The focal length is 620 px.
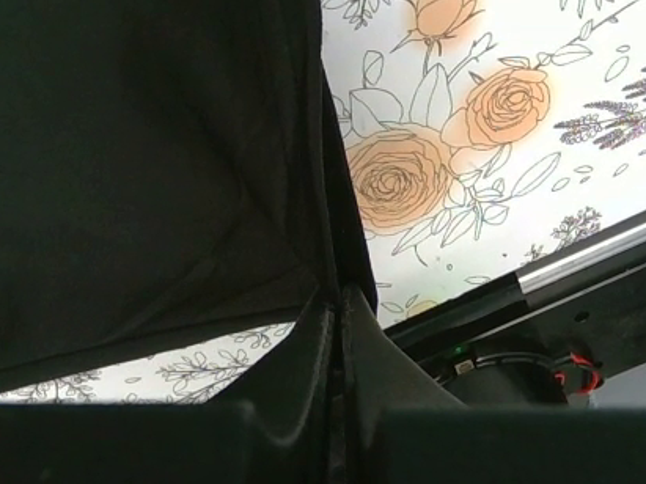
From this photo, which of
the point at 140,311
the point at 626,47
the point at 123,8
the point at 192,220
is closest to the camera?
the point at 123,8

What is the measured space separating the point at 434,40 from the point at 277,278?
0.314 ft

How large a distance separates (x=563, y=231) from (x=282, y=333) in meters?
0.109

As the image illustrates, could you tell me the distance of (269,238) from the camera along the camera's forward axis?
0.206 m

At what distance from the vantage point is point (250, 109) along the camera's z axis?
0.175 metres

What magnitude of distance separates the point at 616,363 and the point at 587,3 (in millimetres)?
176

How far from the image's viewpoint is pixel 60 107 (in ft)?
0.548

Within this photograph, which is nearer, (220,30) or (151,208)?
(220,30)

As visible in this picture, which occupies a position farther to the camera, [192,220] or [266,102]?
[192,220]

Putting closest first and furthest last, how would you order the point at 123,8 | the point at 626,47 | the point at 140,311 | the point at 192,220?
1. the point at 123,8
2. the point at 626,47
3. the point at 192,220
4. the point at 140,311

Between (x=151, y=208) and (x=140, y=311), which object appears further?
(x=140, y=311)

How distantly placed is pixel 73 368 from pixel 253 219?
9.3 centimetres

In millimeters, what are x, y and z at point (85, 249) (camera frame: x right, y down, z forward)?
(-75, 2, 199)

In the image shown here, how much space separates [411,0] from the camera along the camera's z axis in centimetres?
15.4

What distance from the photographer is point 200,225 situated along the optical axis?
0.199 metres

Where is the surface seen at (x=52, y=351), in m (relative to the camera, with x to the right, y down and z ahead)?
(-0.098, 0.039, 0.227)

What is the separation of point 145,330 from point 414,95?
12.7 cm

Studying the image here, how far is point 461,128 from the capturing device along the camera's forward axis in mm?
182

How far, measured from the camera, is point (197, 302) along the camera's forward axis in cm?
21.9

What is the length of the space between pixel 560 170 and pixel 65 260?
163 mm

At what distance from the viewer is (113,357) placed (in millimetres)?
231

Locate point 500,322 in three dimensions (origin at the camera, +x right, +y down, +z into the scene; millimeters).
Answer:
(70, 32, 243)

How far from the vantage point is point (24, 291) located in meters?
0.207
